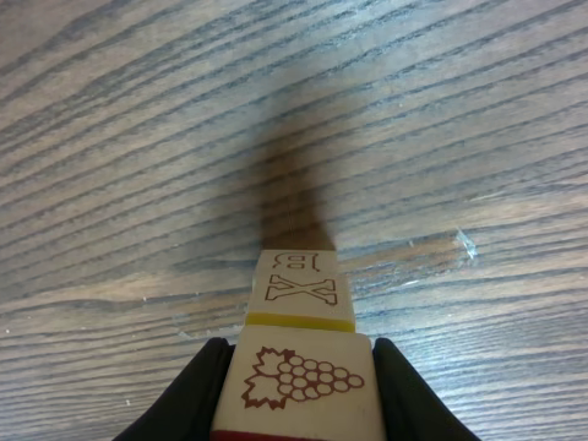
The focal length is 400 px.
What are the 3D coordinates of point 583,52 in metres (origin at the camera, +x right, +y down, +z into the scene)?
(0.100, -0.058, 0.137)

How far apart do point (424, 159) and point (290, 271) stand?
2.61 inches

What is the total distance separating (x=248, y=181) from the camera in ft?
0.514

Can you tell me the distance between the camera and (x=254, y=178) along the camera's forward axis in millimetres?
156

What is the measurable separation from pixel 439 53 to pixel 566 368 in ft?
0.472

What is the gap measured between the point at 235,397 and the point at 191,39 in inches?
4.85

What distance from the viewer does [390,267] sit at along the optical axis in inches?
6.44

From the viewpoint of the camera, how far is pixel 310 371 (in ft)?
0.268

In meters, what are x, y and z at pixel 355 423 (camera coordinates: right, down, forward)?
(0.011, 0.035, 0.068)

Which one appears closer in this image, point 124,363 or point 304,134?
point 304,134

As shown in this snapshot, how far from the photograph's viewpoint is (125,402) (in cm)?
19.2

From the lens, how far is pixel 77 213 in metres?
0.165

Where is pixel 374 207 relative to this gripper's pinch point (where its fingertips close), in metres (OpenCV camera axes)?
(0.034, -0.039, 0.062)

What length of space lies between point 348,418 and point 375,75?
0.115 metres

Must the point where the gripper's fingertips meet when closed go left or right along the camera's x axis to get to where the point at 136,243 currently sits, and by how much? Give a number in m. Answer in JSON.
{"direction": "left", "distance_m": 0.065}

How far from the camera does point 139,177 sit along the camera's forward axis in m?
0.159

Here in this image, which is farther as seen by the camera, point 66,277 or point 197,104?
point 66,277

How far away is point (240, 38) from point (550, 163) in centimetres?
12.3

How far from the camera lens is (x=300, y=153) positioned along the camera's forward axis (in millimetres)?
153

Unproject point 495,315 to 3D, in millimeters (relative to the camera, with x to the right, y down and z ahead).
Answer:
(85, 40, 167)

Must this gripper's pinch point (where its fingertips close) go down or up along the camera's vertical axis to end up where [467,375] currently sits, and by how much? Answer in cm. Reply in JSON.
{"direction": "down", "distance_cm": 3.5}

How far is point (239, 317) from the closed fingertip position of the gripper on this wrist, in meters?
0.083

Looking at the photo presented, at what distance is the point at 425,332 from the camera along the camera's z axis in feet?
0.562

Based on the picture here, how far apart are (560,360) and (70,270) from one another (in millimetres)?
217
